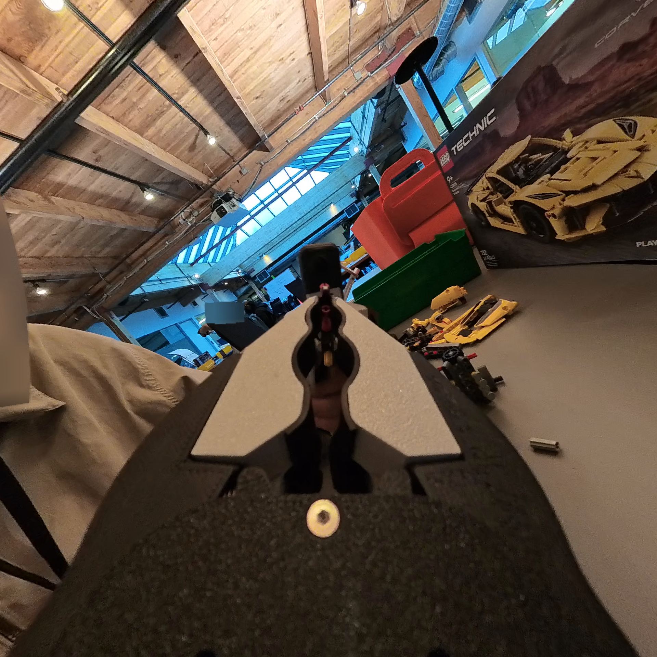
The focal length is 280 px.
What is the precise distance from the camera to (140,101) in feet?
9.71

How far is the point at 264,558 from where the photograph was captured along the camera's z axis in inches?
1.76

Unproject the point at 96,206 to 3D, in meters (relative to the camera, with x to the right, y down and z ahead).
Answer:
(-3.257, -1.714, 3.872)

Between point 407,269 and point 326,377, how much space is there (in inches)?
16.34

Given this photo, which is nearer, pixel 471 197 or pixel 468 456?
pixel 468 456

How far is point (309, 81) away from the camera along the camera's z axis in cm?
430.4

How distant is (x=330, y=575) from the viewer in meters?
0.04

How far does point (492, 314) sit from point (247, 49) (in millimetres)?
4399

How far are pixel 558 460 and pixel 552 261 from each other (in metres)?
0.35

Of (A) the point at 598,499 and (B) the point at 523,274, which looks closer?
(A) the point at 598,499

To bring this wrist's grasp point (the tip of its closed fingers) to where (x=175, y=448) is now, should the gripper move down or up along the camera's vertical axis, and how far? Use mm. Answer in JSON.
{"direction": "down", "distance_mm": 44}

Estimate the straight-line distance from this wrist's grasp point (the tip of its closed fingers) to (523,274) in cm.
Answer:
46.3

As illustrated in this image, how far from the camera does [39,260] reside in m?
3.91

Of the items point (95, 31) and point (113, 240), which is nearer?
point (95, 31)

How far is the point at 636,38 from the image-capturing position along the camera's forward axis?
223 millimetres

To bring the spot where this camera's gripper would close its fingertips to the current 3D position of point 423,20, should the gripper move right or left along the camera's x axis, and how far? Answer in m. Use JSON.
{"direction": "right", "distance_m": 1.442}

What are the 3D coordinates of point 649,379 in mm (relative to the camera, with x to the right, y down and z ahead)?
(231, 37, 199)

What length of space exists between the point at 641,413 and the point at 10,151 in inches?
164.47

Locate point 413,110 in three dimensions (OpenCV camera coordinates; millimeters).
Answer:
(1390, -3586, 4524)

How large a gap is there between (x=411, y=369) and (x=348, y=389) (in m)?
0.02

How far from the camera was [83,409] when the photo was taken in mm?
335

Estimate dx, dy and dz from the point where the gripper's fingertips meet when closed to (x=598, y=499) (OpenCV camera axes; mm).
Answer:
(157, 114, 7)

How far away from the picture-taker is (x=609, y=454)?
0.17 m

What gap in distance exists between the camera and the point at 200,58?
2949mm

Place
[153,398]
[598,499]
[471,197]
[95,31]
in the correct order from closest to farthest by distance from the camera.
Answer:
1. [598,499]
2. [153,398]
3. [471,197]
4. [95,31]

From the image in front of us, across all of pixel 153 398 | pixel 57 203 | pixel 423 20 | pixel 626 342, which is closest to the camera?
pixel 626 342

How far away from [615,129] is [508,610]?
41.1 centimetres
